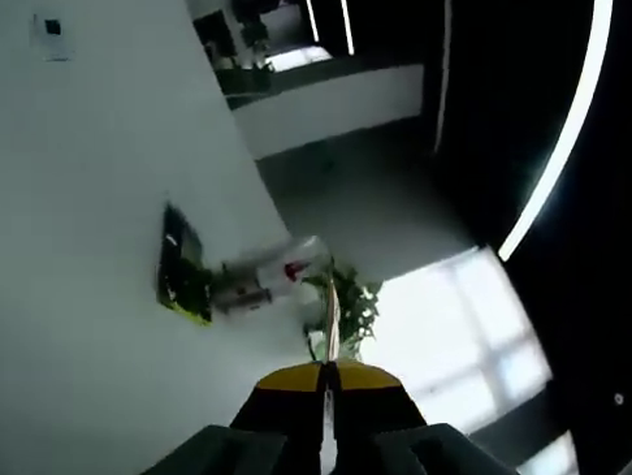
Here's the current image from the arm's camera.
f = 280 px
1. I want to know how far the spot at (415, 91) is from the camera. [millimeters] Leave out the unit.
2728
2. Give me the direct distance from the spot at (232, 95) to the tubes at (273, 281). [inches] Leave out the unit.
64.5
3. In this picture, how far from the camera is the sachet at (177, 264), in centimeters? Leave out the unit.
31.8
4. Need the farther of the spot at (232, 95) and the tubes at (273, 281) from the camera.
spot at (232, 95)
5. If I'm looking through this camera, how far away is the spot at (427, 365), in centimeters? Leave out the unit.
219.0
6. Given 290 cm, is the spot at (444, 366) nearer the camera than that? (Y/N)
Y
